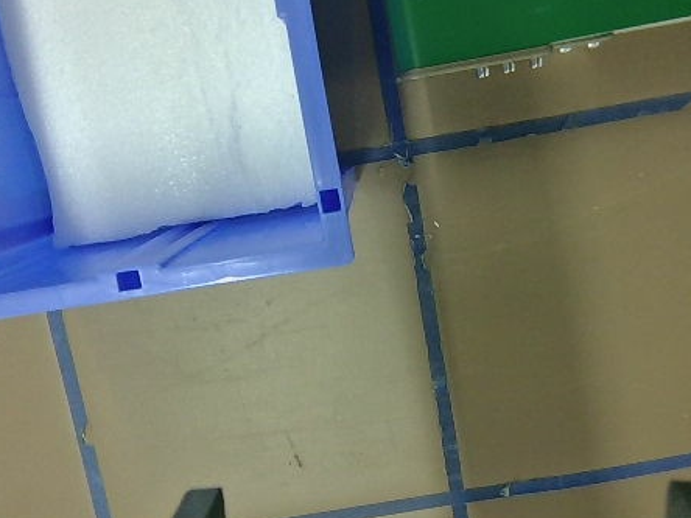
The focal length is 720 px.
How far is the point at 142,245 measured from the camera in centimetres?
41.6

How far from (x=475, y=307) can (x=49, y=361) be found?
0.284 m

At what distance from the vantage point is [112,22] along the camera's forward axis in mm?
414

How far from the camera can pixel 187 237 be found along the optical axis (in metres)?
0.406

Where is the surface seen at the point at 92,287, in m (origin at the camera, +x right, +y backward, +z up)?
(-0.114, -0.334, -0.013)

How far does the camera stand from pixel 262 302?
476 mm

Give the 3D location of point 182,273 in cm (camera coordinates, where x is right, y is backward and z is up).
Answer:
(-7.2, -32.7, -0.6)

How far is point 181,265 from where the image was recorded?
13.15 inches

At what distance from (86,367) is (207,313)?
90 millimetres

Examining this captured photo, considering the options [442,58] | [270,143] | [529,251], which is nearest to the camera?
[442,58]

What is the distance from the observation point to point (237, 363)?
0.485m

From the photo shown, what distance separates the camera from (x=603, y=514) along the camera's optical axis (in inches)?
19.45

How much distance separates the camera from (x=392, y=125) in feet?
1.476

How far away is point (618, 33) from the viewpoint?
1.203 ft

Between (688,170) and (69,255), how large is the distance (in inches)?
14.97

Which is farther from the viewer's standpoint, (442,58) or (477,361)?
(477,361)

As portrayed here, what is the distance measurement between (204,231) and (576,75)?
9.65 inches

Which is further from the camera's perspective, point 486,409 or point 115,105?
point 486,409

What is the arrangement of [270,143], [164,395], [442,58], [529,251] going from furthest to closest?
[164,395] → [529,251] → [270,143] → [442,58]

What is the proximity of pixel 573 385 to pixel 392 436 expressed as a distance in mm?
126

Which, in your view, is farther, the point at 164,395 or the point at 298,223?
the point at 164,395

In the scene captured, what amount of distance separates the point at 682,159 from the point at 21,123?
1.324ft

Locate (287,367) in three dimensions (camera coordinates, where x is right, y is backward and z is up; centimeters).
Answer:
(-3.9, -48.4, -7.2)
